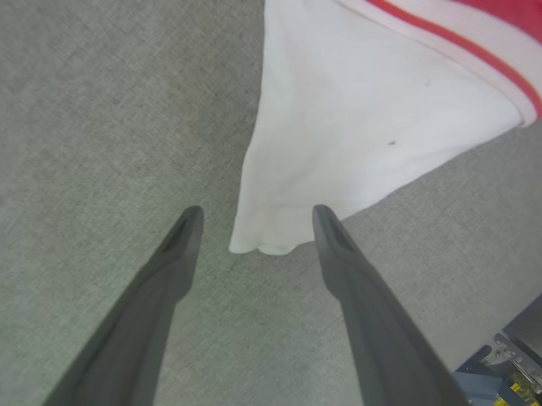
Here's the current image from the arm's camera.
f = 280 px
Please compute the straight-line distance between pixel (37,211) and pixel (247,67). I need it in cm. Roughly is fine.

Roughly 12 cm.

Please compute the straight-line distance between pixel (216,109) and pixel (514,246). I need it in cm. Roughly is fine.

Roughly 18 cm.

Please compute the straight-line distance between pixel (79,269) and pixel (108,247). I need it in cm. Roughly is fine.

Roughly 2 cm.

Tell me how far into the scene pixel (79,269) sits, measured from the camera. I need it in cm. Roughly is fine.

Roughly 13 cm.

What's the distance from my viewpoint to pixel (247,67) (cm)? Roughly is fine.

Roughly 12 cm.

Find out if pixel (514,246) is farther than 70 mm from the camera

Yep.

